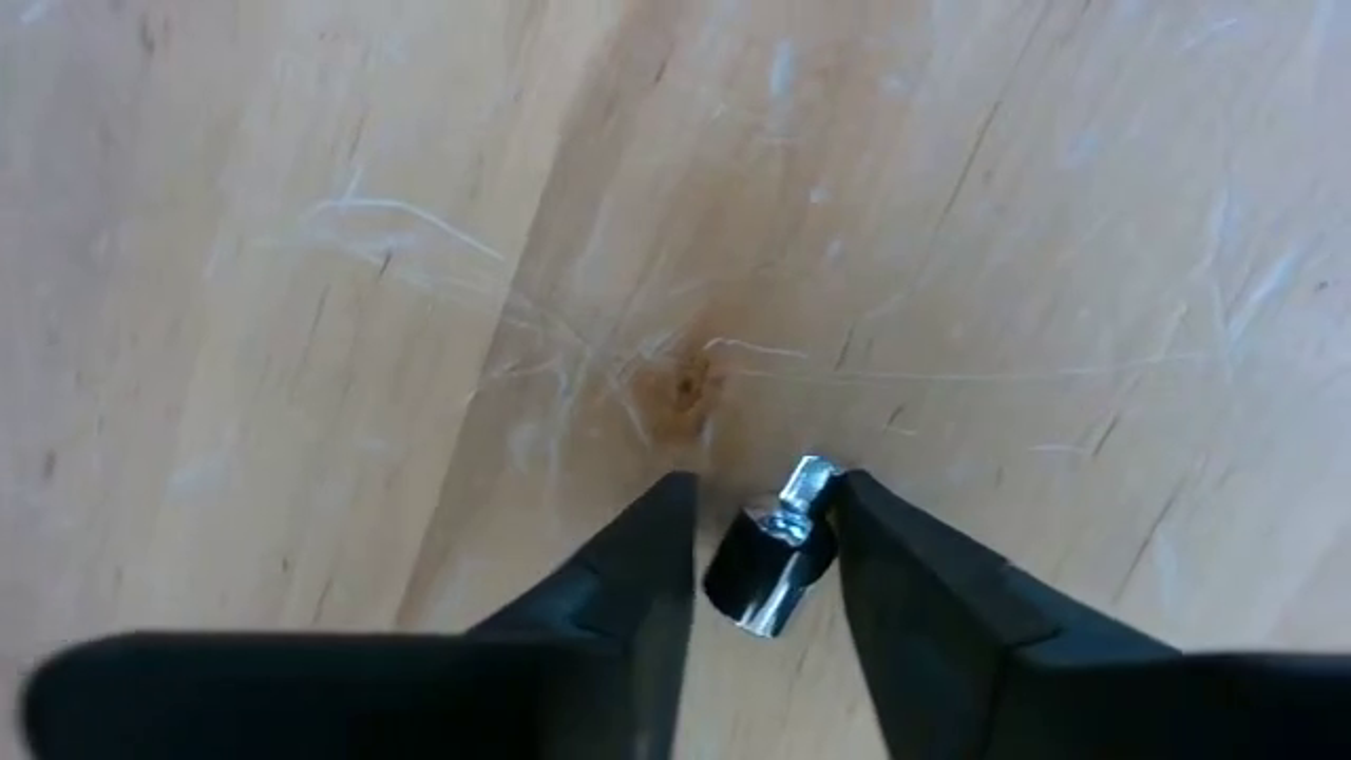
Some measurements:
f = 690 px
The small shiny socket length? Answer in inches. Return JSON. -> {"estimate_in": 1}
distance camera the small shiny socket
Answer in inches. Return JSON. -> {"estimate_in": 4}
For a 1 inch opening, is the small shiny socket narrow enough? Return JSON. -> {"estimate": true}
